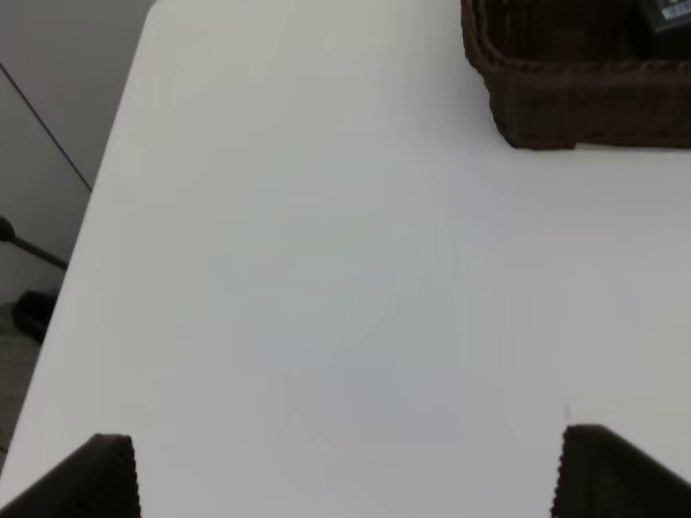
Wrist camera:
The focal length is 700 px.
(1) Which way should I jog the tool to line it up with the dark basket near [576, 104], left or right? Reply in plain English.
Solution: To grasp the dark basket near [576, 104], the jaws have to slide right.
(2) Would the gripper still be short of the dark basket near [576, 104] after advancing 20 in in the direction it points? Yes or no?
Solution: no
